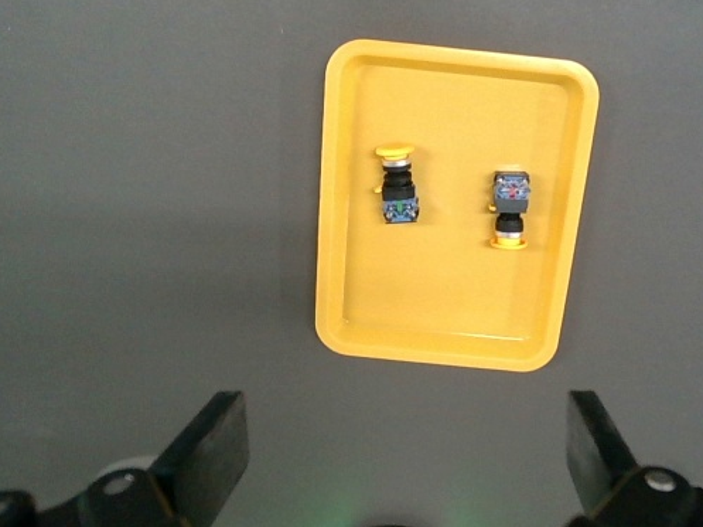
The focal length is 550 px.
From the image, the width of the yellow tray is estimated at 26.6 cm.
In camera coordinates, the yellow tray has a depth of 53.5 cm.
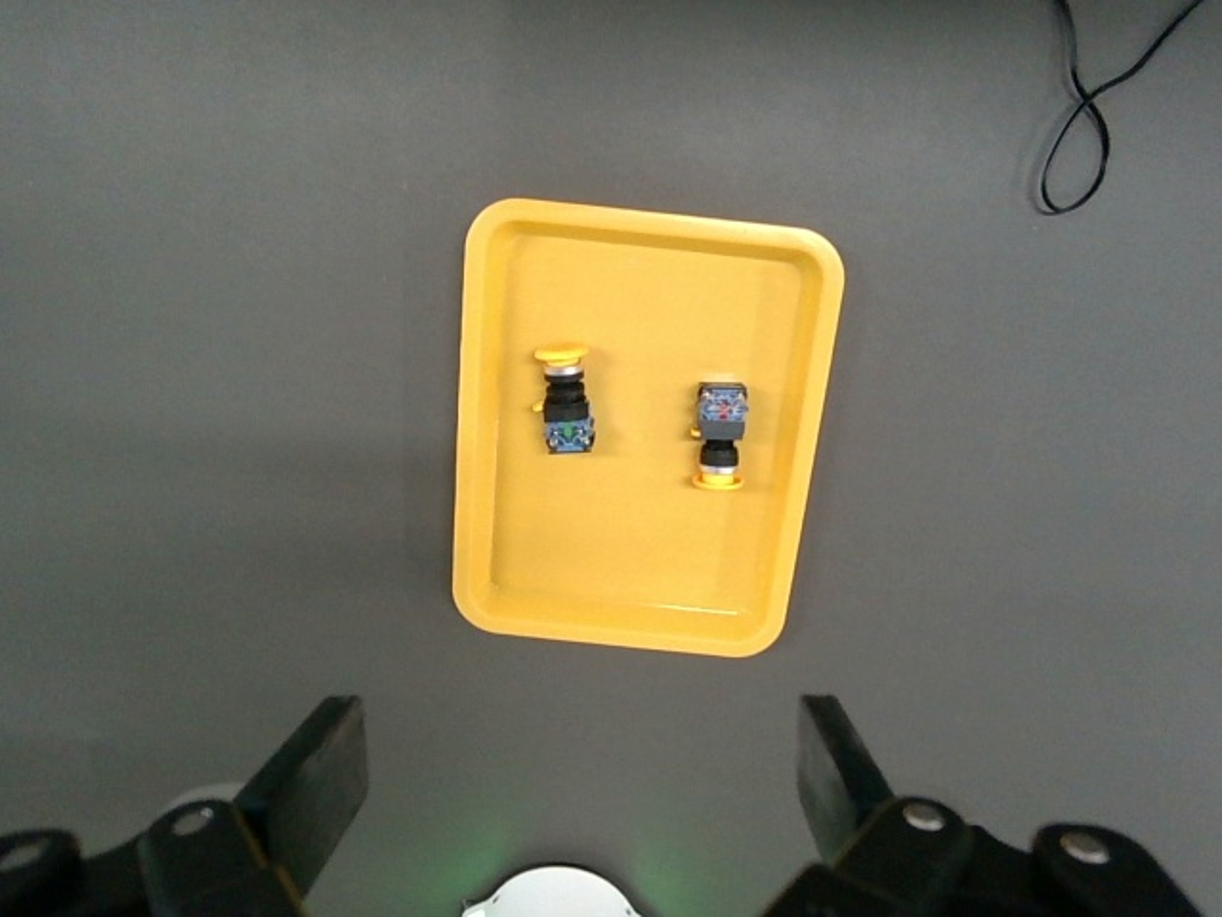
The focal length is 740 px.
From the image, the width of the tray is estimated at 26.6 cm.
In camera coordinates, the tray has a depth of 60.3 cm.
